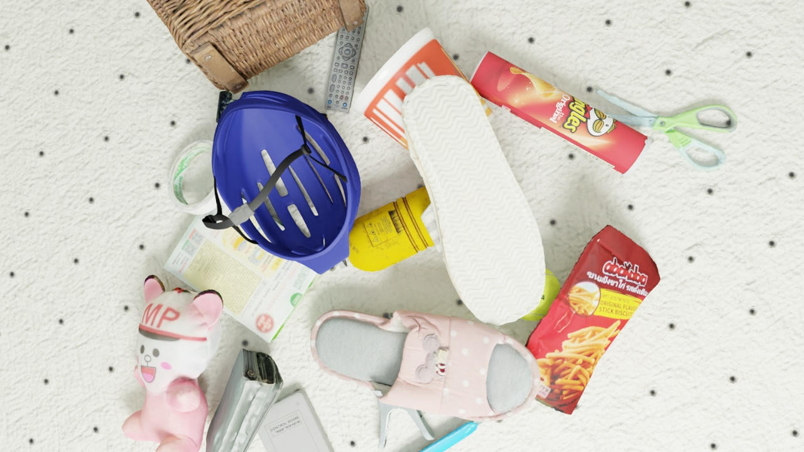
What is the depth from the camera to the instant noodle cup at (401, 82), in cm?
66.1
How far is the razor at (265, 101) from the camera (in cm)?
72.3
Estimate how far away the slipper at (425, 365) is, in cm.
64.7
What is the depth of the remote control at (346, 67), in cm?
71.7
